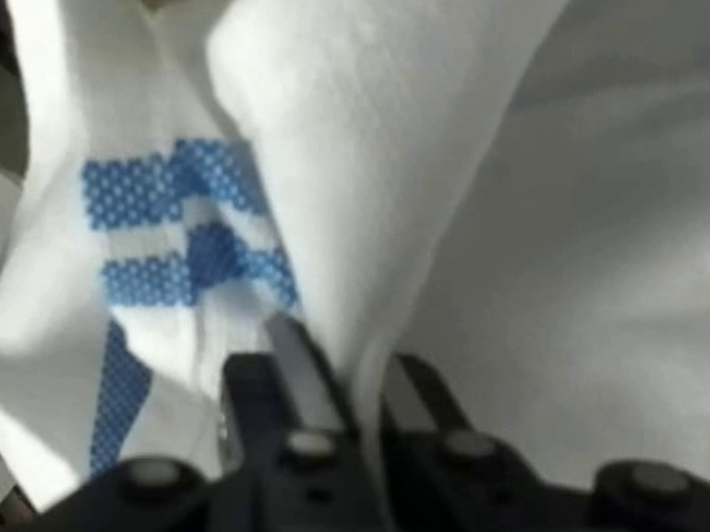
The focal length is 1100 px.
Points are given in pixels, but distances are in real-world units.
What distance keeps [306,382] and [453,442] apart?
0.02 m

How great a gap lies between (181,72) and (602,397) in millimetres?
84

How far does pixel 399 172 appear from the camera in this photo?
0.538ft

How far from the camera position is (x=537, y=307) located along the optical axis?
0.19 meters

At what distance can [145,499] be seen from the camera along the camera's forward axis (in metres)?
0.11

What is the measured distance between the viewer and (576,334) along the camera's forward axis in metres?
0.19

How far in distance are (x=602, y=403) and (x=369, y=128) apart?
0.06 m

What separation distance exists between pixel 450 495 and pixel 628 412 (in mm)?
70

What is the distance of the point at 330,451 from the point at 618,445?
0.07m

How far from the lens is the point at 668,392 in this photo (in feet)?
0.62

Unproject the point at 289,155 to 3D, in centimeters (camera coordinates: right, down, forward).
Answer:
(-1.0, -1.6, 16.4)

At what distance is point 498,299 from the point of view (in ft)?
0.61

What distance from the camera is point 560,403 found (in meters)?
0.18

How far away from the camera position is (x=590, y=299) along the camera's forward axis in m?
0.19

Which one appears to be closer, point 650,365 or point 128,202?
point 128,202

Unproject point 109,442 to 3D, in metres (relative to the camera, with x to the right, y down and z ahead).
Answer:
(-0.041, 0.030, 0.181)

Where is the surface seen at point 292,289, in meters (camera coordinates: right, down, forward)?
(-0.009, 0.003, 0.165)

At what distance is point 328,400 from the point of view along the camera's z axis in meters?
0.15

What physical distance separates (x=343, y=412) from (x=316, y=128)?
4.2 centimetres
